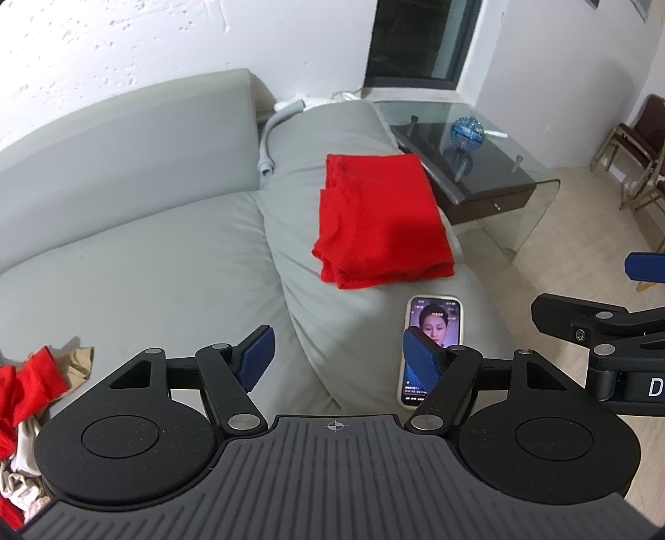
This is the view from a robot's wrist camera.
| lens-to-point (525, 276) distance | 102 cm |
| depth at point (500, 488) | 4 cm |
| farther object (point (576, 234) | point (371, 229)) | Point (576, 234) |
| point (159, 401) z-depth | 6 cm |
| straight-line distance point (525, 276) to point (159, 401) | 122 cm |
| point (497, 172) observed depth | 72 cm |
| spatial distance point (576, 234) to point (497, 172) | 91 cm |
